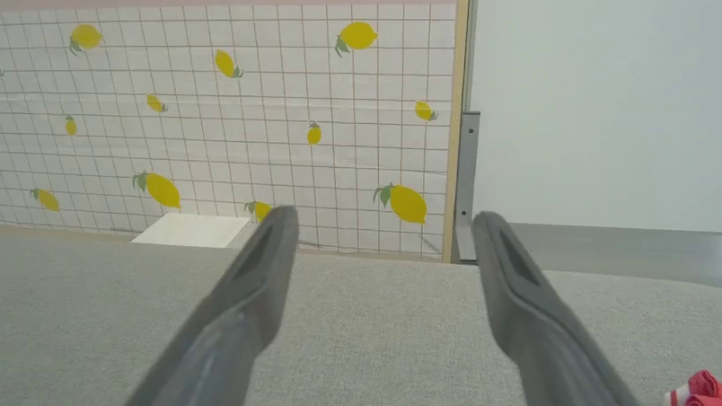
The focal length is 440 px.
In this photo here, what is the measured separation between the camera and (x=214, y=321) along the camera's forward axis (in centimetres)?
7.8

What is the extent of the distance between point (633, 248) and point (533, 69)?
1.801 feet

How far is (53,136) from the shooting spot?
108.2 cm

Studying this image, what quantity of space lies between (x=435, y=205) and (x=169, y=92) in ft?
2.116

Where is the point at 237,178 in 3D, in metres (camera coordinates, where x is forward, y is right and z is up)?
(1.042, -0.288, 0.058)

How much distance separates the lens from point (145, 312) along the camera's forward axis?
0.409 meters

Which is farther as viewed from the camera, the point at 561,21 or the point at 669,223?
the point at 669,223

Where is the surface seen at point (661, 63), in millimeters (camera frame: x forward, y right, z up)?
(941, 666, 309)

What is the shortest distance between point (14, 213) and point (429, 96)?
1.172 metres

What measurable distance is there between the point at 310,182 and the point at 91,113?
0.545m

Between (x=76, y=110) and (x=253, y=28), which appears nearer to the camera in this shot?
(x=253, y=28)

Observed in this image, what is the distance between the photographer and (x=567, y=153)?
1.061 m

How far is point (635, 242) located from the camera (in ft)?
3.743

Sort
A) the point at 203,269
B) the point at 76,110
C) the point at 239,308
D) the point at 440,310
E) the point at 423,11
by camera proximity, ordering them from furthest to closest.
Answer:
the point at 76,110 → the point at 423,11 → the point at 203,269 → the point at 440,310 → the point at 239,308

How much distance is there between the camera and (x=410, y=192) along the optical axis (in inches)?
38.71

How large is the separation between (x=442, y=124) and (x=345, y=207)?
0.294 metres

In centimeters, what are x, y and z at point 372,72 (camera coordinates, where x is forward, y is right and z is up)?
(88.7, 2.4, 26.5)

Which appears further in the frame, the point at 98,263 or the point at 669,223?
the point at 669,223

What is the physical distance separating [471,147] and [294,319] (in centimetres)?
78.9

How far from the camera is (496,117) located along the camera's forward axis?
1.054m

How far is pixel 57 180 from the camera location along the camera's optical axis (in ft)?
3.745

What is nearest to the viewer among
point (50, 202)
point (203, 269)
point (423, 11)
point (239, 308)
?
point (239, 308)

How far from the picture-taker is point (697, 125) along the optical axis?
0.983 meters
